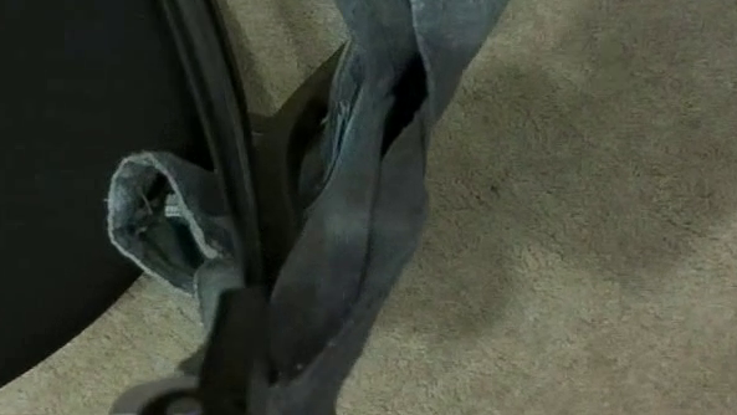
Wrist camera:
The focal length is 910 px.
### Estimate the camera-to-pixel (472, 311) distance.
1187 millimeters.

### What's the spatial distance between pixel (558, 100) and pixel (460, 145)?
126 millimeters.

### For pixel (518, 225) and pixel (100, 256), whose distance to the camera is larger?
Pixel (518, 225).

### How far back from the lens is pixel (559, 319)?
1180 millimeters.

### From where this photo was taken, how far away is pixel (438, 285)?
1178 millimeters.

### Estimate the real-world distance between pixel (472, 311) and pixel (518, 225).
133 millimeters.

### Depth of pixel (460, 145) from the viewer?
1108 millimeters.

